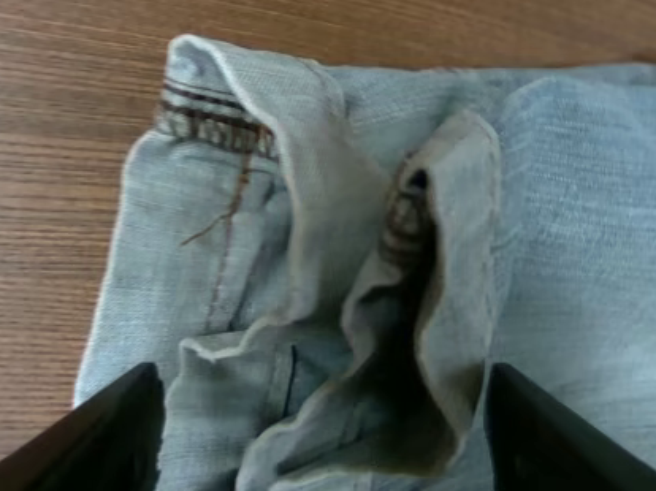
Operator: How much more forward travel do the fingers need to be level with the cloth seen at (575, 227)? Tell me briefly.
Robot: Approximately 2.8 inches.
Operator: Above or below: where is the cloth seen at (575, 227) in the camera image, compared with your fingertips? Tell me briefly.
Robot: The cloth seen at (575, 227) appears above the fingertips in the camera image.
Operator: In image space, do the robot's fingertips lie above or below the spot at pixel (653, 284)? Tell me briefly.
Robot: The robot's fingertips appear below the spot at pixel (653, 284) in the 2D image.
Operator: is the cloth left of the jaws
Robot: no
